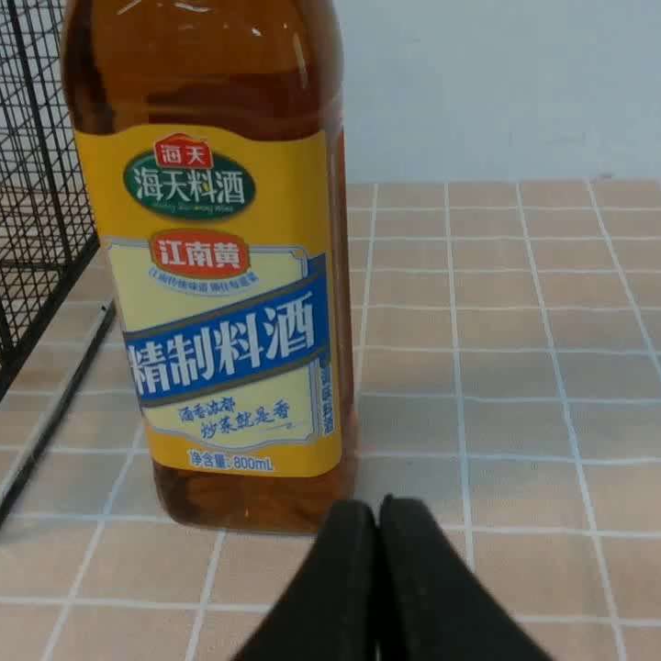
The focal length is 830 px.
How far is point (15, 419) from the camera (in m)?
0.389
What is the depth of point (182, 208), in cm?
24.8
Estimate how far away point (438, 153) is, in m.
0.597
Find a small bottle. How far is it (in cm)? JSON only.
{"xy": [199, 76], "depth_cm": 22.5}
